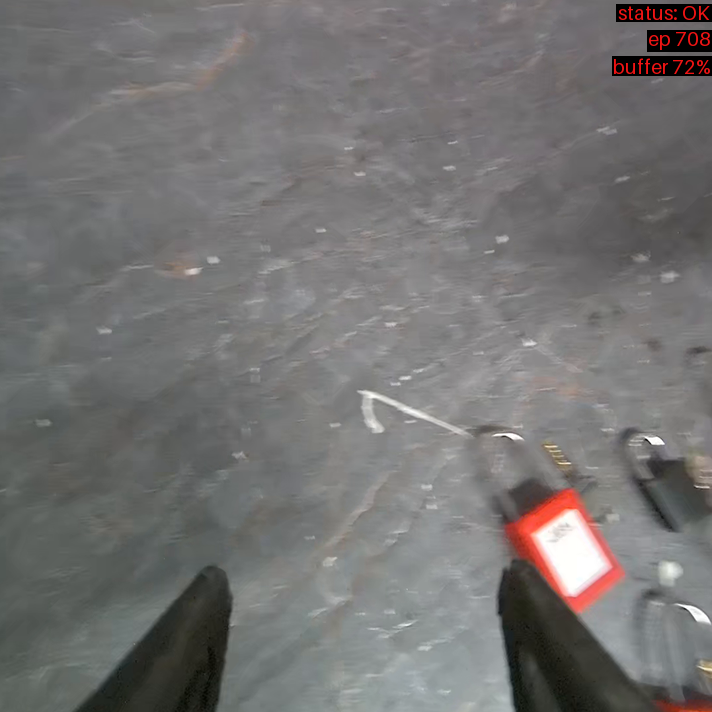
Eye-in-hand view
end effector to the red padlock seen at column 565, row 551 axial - 9.4 centimeters
